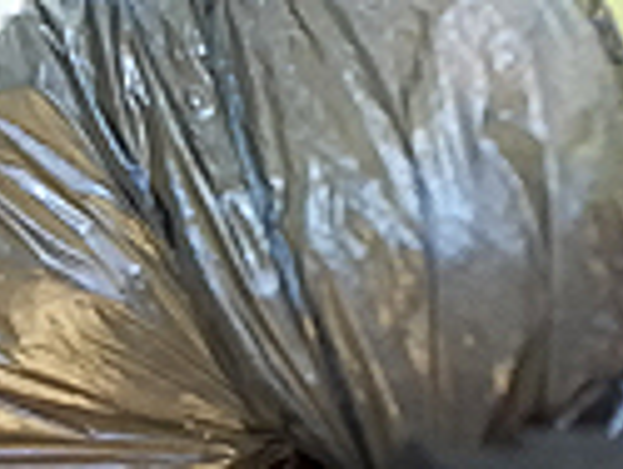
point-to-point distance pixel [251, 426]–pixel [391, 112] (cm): 9.7
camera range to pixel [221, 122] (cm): 12.9
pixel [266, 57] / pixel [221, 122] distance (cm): 2.2
